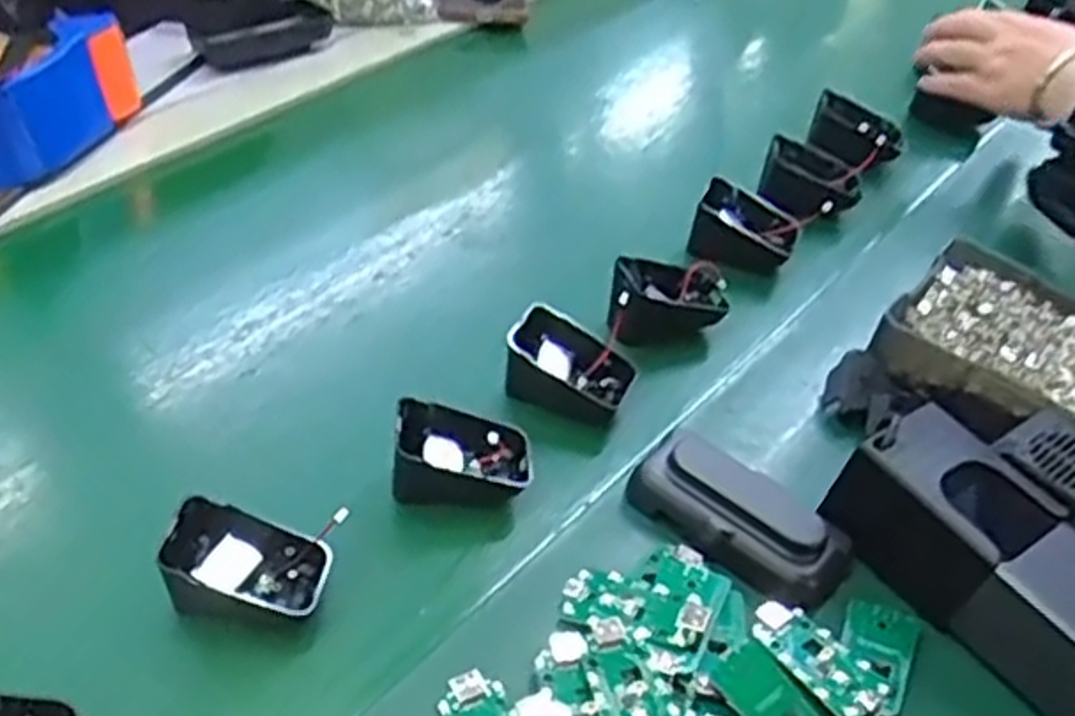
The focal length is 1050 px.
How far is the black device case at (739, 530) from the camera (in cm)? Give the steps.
Opposite edges: (645, 457), (841, 583)
Physical size ≈ 11.3 cm
Size in the image = sqrt((841 - 645)^2 + (583 - 457)^2) = 233 px
Distance from the camera = focal length * physical size / size in the image = 1050 * 11.3 / 233 = 50.9 cm
